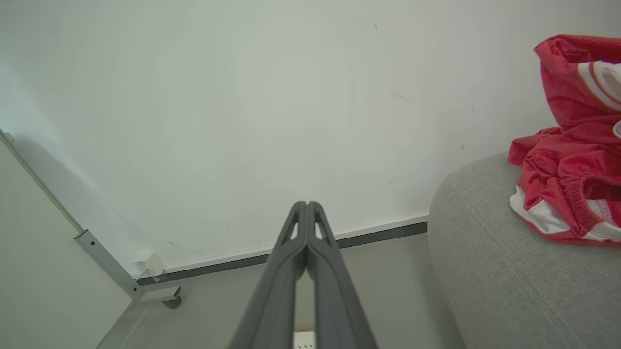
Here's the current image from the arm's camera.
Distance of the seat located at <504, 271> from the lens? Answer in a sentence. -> The camera is 25.2 cm from the seat located at <504, 271>.
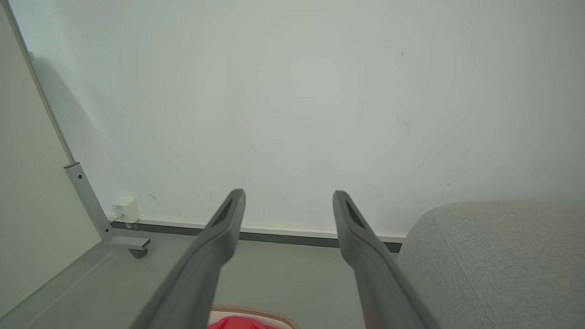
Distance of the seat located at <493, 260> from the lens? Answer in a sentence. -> The camera is 27.7 cm from the seat located at <493, 260>.
